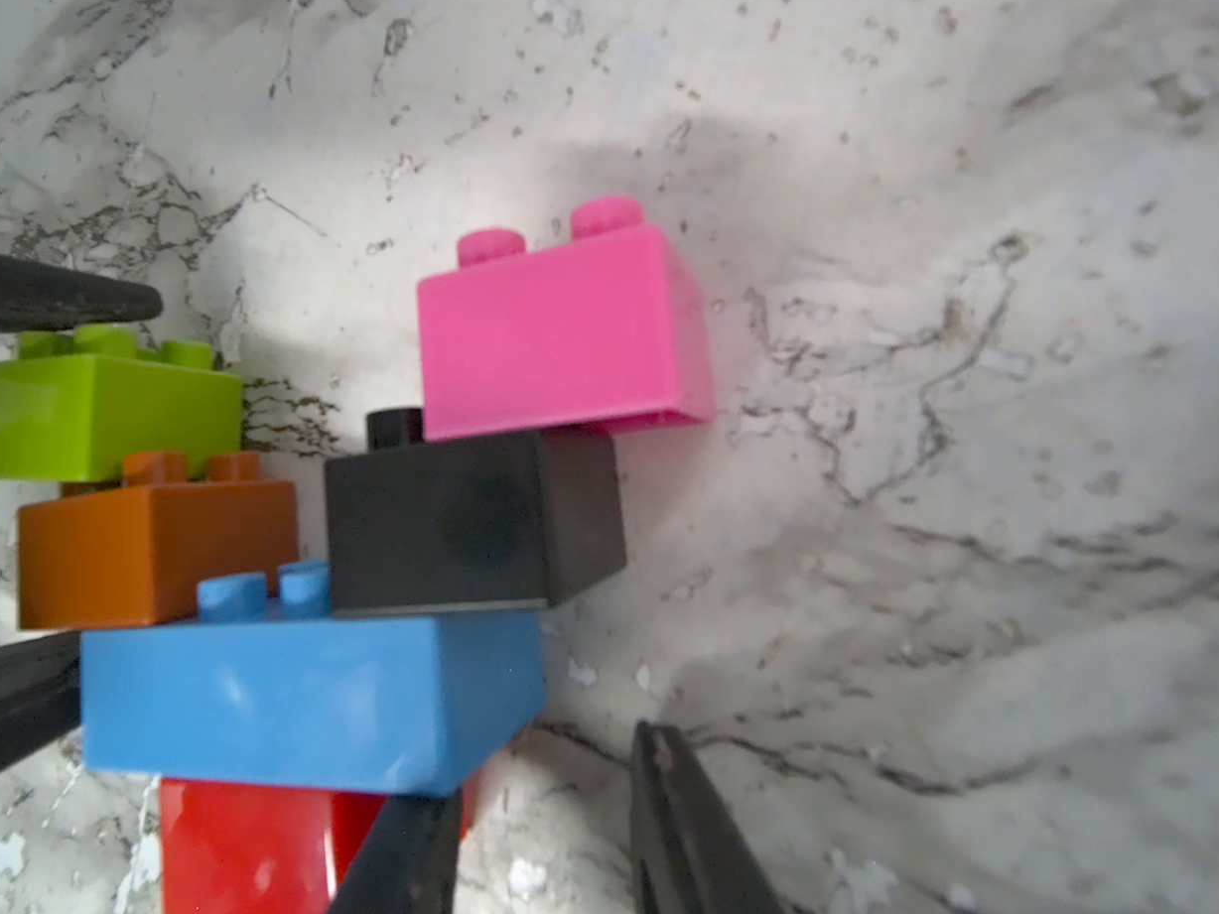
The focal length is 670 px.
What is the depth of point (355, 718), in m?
0.081
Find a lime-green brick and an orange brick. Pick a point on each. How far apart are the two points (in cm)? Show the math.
Lime-green brick: at (92, 401), depth ≈ 10.7 cm
Orange brick: at (119, 554), depth ≈ 10.0 cm
Gap in the image plane ≈ 2.3 cm
Depth gap = 10.7 − 10.0 = 0.7 cm
Straight-line distance = √(gap in the image plane² + depth gap²) = √(2.3² + 0.7²) = 2.4 cm
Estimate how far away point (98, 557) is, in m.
0.101
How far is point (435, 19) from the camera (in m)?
0.124
